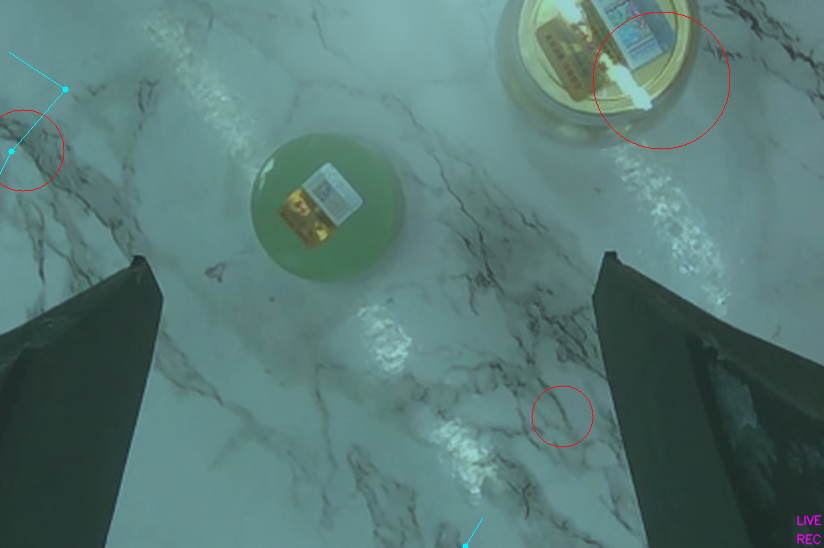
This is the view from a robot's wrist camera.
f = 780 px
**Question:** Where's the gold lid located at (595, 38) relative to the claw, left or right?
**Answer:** right

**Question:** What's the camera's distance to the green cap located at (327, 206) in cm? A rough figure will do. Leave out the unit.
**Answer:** 26

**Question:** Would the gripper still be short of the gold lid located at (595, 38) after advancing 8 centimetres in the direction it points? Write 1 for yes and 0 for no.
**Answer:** 0

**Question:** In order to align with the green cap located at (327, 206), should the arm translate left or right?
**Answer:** left

